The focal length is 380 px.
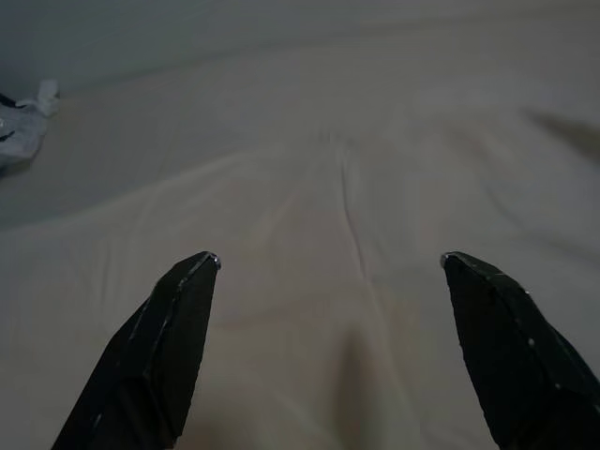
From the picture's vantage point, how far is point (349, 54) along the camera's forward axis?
807 millimetres

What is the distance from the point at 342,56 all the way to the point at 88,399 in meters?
0.841

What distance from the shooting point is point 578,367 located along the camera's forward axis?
6.6cm

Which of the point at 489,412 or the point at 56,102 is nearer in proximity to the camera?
the point at 489,412

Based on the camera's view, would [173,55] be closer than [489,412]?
No

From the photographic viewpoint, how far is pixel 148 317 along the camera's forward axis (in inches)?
2.94

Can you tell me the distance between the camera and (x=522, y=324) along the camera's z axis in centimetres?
7.3

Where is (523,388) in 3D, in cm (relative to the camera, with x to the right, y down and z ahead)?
(4.1, 3.1, 7.1)

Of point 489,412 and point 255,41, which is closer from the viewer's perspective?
point 489,412

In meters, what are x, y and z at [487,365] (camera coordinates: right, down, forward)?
(0.041, 0.032, 0.084)

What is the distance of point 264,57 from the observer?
2.742 ft

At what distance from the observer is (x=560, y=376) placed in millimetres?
64

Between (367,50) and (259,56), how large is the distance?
23.6cm

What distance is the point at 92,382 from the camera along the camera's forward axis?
6.4cm

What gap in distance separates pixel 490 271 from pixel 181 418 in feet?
0.253

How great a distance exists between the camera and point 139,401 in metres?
0.066

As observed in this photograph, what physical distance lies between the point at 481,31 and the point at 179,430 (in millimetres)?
957

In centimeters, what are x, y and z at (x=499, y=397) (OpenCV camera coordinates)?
(4.1, 3.7, 8.0)

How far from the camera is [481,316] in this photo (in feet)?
0.290

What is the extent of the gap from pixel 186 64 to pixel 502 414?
2.990 feet

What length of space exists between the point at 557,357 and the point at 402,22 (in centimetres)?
93.6
